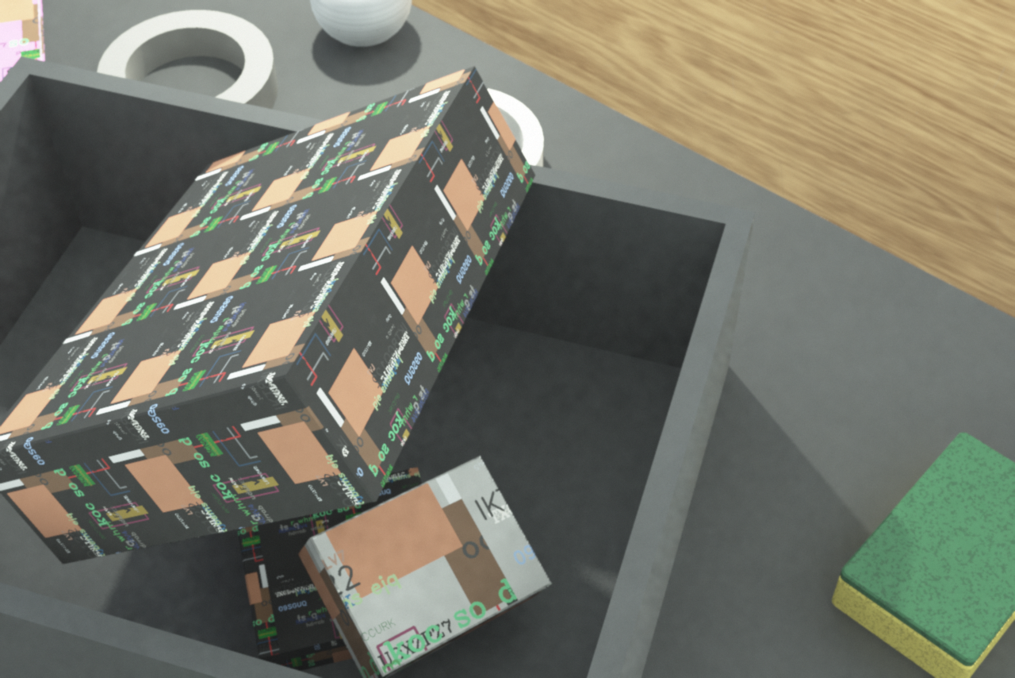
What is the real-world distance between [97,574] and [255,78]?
345 millimetres

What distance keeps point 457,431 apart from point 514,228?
111 mm

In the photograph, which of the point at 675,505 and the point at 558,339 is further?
the point at 558,339

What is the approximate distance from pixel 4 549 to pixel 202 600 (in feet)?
0.350

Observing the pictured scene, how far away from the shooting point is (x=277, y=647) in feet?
2.168

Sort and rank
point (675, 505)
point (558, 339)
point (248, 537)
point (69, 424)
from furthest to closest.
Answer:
1. point (558, 339)
2. point (248, 537)
3. point (675, 505)
4. point (69, 424)

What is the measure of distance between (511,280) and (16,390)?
0.274 m

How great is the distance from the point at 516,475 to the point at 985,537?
0.230 m

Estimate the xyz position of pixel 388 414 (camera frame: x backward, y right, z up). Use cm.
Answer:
(-55.7, -4.5, -2.9)

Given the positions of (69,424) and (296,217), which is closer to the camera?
(69,424)

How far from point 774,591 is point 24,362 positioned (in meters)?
0.420

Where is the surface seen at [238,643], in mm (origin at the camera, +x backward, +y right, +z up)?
(-687, -128, -144)

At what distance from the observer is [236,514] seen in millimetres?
565

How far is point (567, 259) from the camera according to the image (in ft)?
2.459

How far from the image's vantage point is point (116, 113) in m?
0.773

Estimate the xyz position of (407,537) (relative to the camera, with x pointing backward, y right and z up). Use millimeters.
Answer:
(-649, -45, -89)

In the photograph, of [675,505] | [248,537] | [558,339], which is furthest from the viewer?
[558,339]

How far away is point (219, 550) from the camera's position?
0.720m

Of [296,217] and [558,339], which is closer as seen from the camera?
[296,217]

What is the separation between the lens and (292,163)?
69.3 cm

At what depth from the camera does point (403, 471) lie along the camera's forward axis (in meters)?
0.721

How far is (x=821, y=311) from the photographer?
81.6 centimetres

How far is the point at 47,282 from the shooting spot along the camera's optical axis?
834mm
